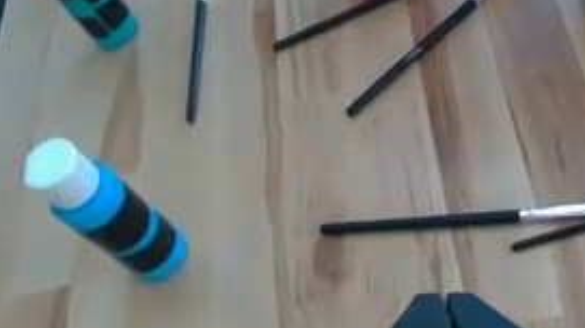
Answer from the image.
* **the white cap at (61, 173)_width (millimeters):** 33
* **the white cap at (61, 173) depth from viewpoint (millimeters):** 310
